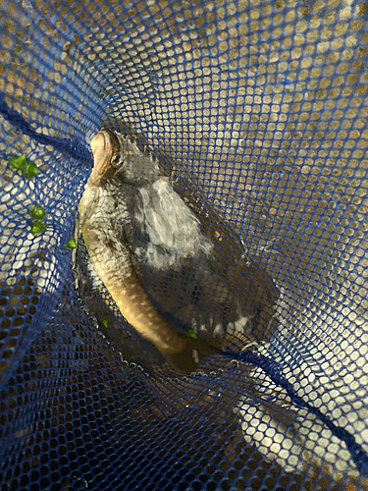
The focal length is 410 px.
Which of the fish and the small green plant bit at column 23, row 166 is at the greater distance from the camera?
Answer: The fish.
